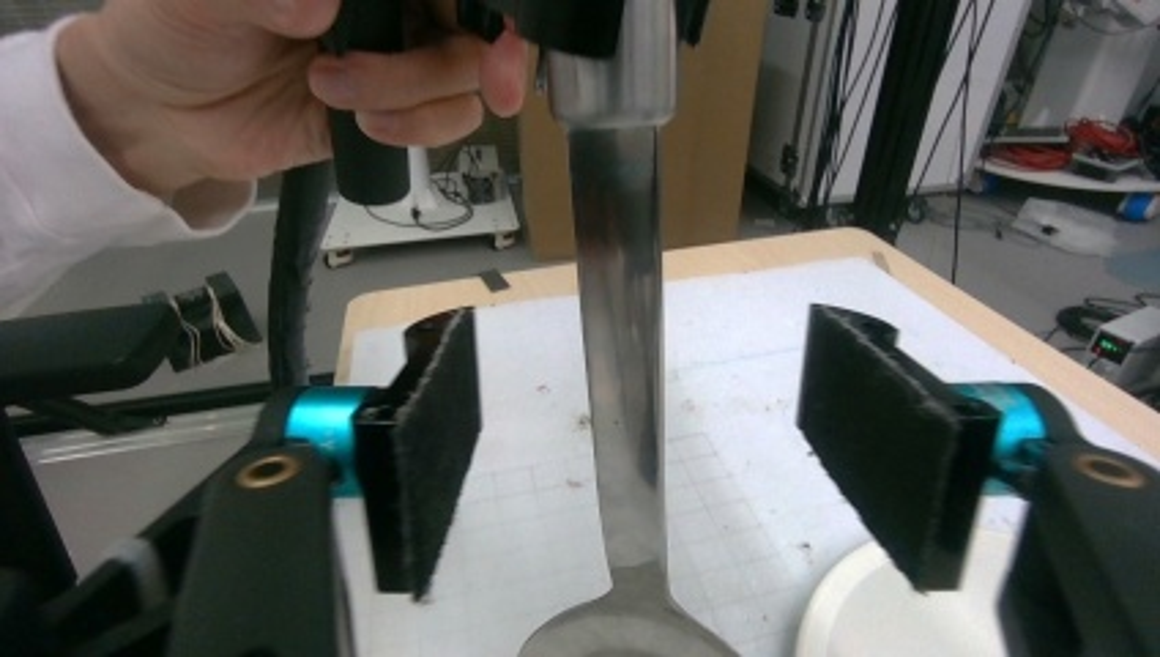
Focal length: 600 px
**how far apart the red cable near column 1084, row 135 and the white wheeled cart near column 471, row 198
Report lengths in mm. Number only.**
2367

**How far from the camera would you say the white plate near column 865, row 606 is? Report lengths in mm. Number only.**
282

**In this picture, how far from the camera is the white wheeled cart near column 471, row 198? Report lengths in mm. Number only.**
2232

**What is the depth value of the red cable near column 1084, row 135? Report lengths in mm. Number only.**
2279

